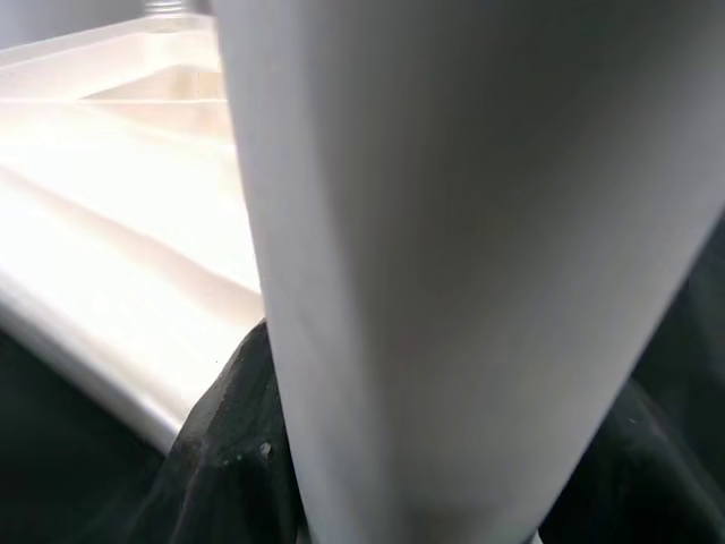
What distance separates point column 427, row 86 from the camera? 2 inches from the camera.
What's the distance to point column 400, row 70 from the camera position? 2 inches, roughly.
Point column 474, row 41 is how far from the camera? It's roughly 2 inches from the lens.
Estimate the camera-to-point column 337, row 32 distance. About 2 inches.
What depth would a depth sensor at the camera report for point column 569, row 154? Somewhere near 2 inches.
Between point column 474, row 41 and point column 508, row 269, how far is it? Straight line: 1 inch.
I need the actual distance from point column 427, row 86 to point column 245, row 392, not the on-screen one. Best guess: 2 inches.
